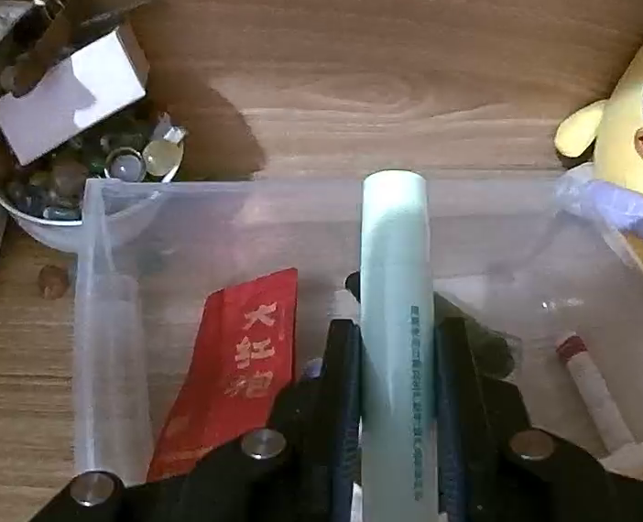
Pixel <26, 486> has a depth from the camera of 20.8 cm.
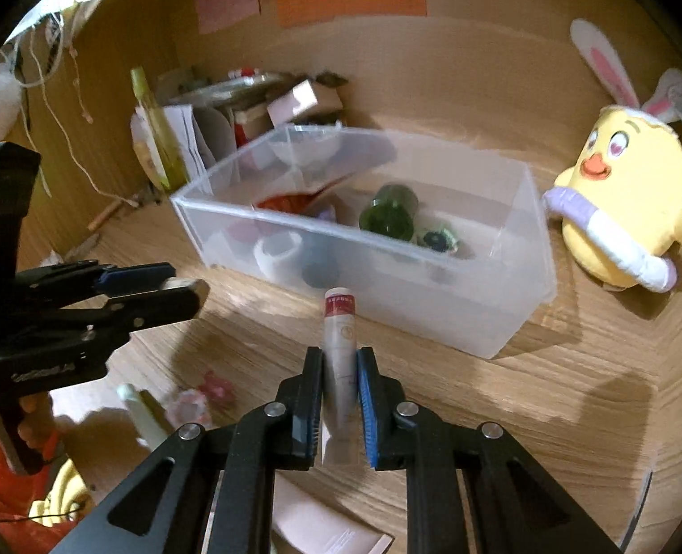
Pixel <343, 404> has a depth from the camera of 10.3 cm.
